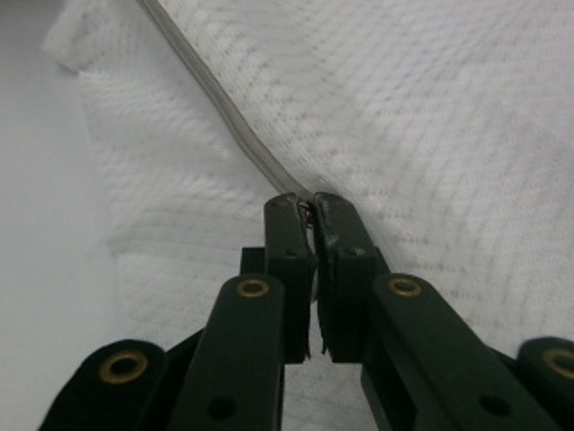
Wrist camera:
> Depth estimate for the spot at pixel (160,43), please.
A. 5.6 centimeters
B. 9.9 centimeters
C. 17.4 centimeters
C. 17.4 centimeters
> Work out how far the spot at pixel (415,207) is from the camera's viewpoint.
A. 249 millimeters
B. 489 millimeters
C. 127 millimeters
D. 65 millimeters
C. 127 millimeters
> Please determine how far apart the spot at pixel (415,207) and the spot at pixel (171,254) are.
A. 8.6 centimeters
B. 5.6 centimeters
A. 8.6 centimeters
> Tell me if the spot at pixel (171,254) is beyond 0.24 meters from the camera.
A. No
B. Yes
A. No
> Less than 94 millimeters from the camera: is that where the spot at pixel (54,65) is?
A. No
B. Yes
A. No
